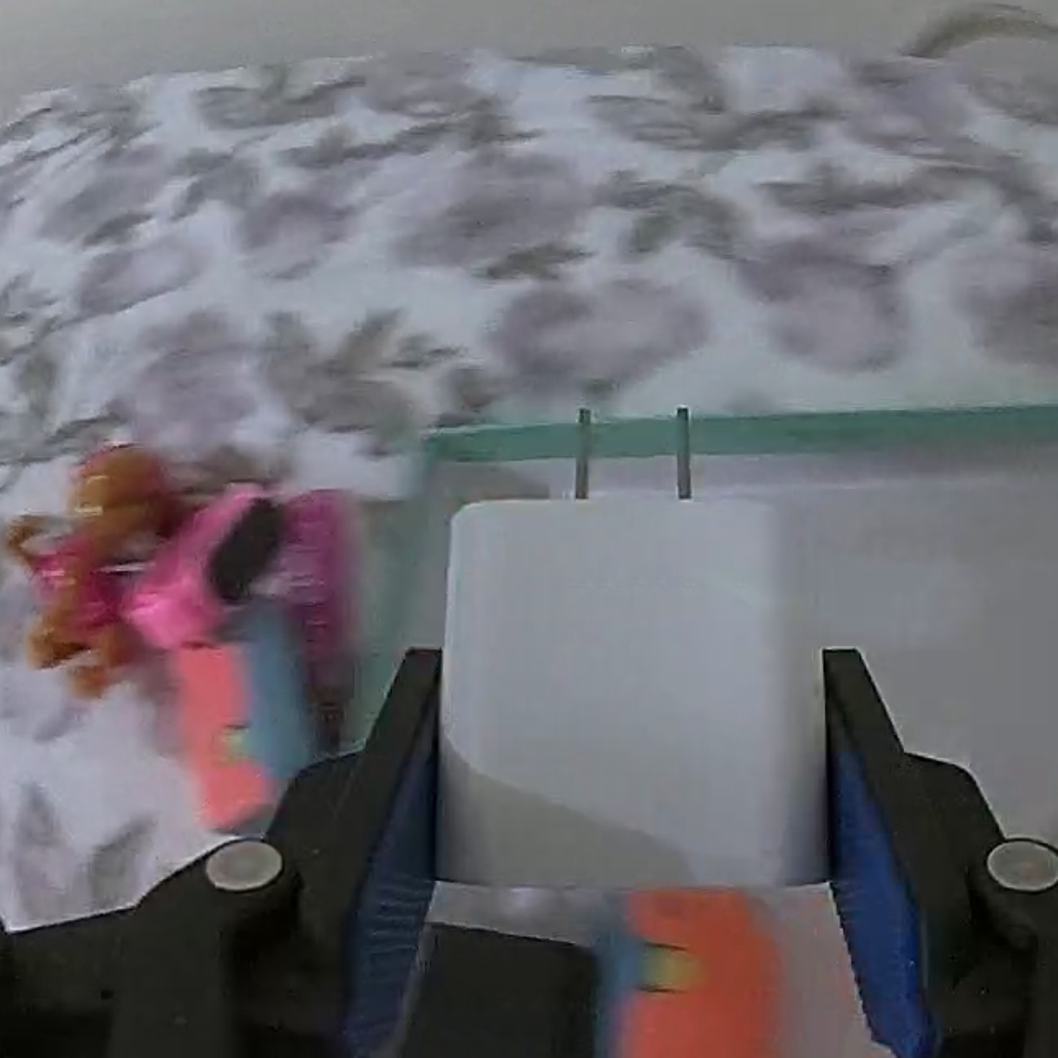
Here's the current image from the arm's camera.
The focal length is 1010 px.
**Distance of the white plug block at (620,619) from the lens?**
10.4 cm

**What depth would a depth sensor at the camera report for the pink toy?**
26.8 cm

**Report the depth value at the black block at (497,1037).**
19.1 cm

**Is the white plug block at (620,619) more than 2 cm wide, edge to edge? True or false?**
True

